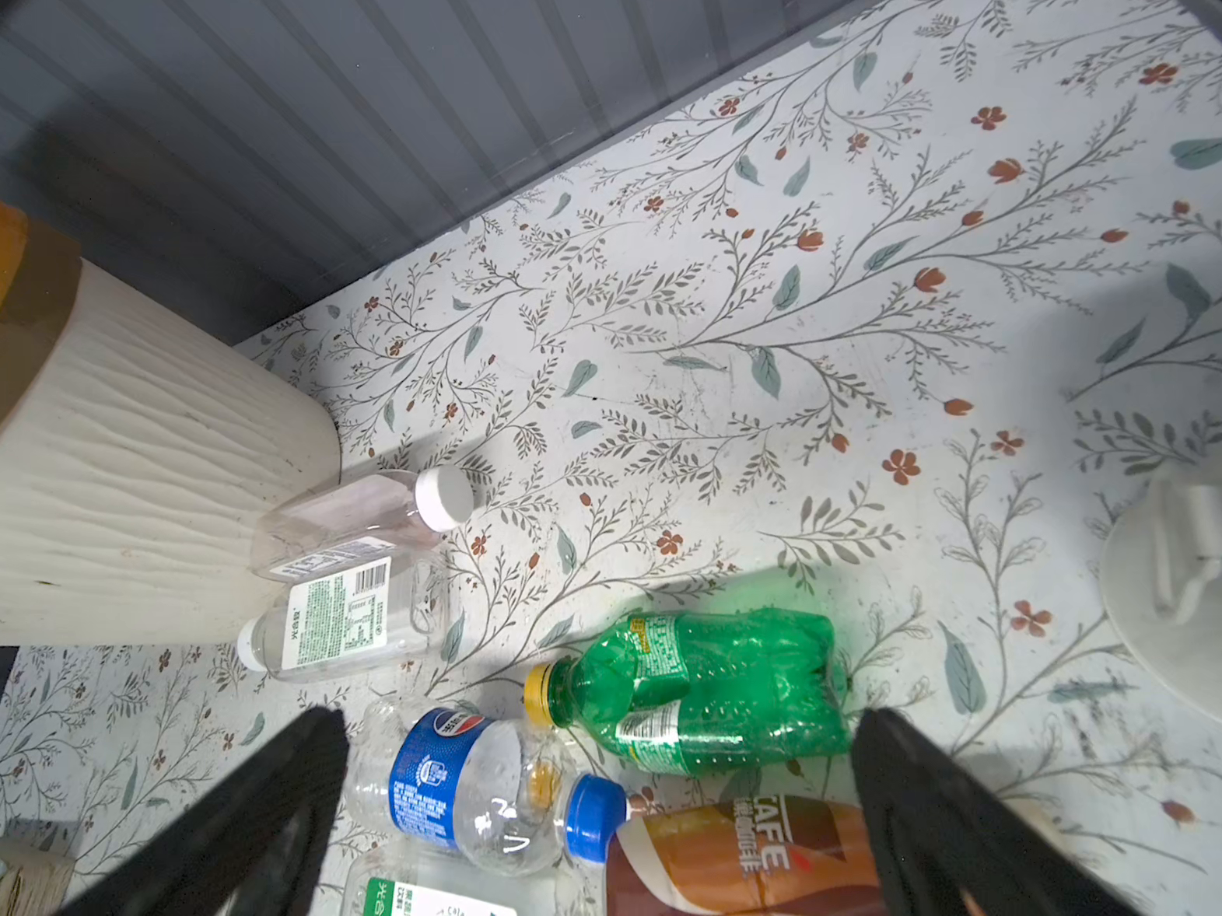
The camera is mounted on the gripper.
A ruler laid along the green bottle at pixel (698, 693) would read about 16cm.
